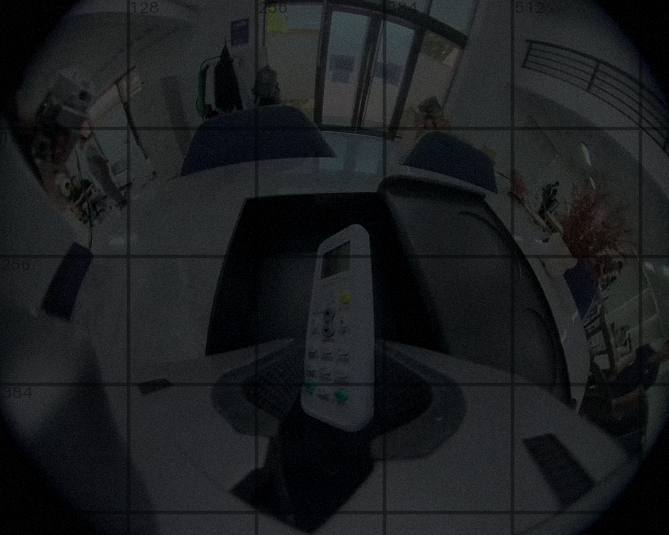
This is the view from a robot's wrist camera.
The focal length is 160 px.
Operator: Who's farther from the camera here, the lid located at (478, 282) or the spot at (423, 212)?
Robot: The spot at (423, 212).
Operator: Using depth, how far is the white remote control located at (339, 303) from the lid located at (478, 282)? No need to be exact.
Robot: About 9 centimetres.
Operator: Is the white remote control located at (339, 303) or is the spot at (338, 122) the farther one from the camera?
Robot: The spot at (338, 122).
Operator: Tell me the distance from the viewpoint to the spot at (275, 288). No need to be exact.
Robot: About 14 centimetres.
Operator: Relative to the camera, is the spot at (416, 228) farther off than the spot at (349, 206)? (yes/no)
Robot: No.
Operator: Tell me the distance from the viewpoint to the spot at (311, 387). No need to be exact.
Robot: About 10 centimetres.
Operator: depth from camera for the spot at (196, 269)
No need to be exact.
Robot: About 14 centimetres.
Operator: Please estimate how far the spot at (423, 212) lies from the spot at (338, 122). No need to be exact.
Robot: About 369 centimetres.
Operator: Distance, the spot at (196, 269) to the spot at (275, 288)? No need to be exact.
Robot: About 10 centimetres.
